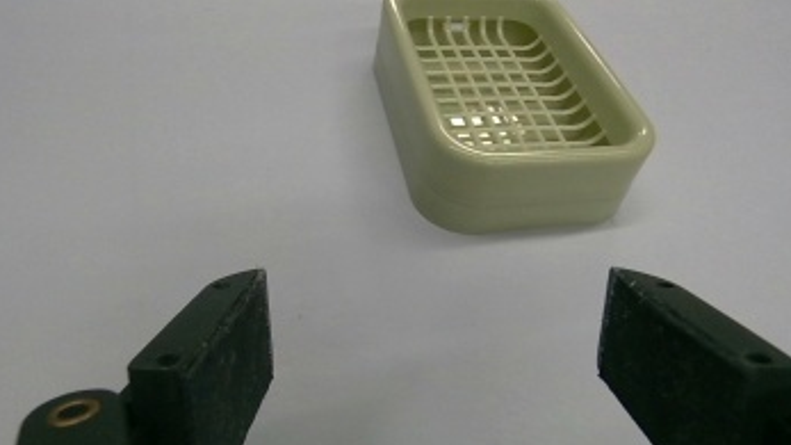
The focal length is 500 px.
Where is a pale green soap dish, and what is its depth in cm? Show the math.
Position in the image: (525, 131)
Edges: (388, 115), (643, 115)
Size in the image = 643 − 388 = 255 px
Real size ≈ 9.7 cm
Depth = focal length × real size / size in the image = 500 × 9.7 / 255 = 19.0 cm
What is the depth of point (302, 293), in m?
0.16
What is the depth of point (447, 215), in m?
0.18
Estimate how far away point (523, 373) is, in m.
0.15
